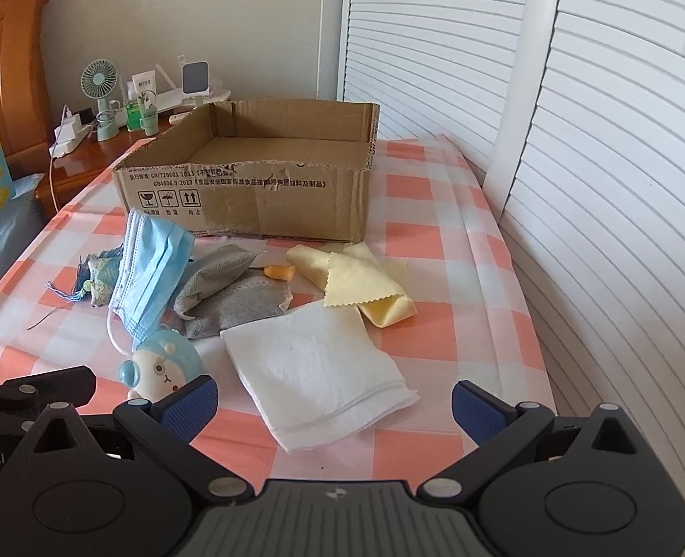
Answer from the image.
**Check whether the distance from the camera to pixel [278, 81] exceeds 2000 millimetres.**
no

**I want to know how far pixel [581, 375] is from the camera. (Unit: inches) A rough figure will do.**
approximately 14 inches

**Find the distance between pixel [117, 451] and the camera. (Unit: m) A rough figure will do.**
approximately 0.07 metres

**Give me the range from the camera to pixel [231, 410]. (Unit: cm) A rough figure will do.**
approximately 21 centimetres

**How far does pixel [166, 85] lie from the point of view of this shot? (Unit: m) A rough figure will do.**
approximately 0.85 metres

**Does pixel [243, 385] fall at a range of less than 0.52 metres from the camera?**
yes

